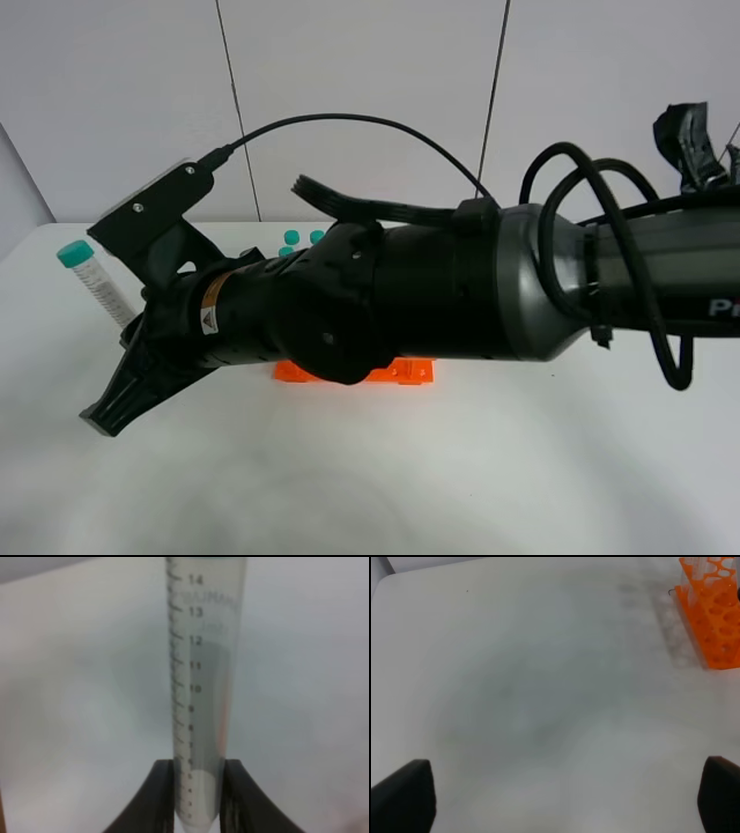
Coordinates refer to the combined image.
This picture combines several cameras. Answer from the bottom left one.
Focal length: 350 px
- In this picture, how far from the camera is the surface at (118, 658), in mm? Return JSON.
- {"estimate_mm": 422}
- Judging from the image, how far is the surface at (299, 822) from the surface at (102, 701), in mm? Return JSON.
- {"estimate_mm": 233}
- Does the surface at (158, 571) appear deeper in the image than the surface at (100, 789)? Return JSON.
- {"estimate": true}
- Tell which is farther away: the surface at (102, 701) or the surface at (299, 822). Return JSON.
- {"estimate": "surface at (102, 701)"}
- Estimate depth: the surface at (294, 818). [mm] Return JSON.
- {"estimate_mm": 323}
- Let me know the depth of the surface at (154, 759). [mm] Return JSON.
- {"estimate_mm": 351}
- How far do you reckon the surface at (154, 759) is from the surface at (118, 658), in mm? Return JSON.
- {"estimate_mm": 139}
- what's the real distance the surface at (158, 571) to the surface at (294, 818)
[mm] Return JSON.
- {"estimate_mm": 375}
